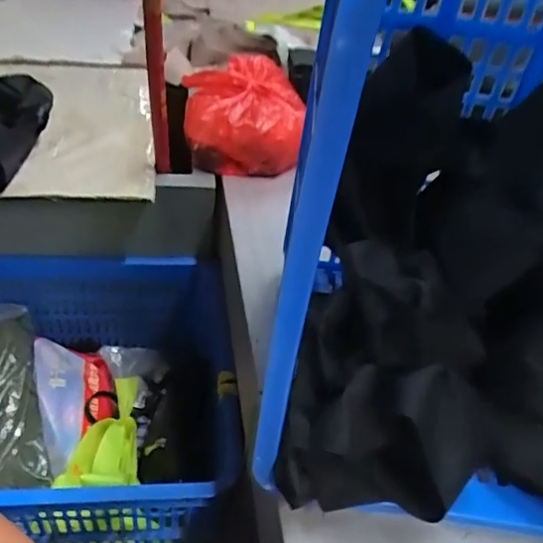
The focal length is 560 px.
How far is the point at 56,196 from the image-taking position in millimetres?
736

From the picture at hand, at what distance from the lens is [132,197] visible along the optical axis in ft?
2.473

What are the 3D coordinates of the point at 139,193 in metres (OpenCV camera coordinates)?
(-0.182, -0.107, 0.757)

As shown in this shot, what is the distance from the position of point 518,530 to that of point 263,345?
0.909ft

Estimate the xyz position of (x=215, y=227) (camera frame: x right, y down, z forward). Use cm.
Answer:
(-8.3, -6.4, 82.2)

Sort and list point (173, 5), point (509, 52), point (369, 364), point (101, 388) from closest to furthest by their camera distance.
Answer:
point (369, 364), point (509, 52), point (101, 388), point (173, 5)

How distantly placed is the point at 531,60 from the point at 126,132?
1.817 ft

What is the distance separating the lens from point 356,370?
17.33 inches

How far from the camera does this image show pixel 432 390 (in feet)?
1.423

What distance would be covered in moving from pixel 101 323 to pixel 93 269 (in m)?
0.108

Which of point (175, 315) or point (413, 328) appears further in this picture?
point (175, 315)

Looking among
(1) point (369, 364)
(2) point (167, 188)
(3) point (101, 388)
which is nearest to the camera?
(1) point (369, 364)

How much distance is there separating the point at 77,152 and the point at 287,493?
23.77 inches

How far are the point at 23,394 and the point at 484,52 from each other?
716 mm

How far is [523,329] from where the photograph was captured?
1.509ft

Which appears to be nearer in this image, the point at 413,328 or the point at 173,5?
the point at 413,328

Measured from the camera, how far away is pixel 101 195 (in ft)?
2.417

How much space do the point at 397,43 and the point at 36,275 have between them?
63.8cm

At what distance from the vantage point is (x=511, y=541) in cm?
45.5

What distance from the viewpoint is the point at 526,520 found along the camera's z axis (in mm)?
452

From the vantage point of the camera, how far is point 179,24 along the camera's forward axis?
4.032 ft

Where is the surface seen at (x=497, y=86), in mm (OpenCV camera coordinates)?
(211, -173, 546)

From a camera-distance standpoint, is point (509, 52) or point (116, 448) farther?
point (116, 448)
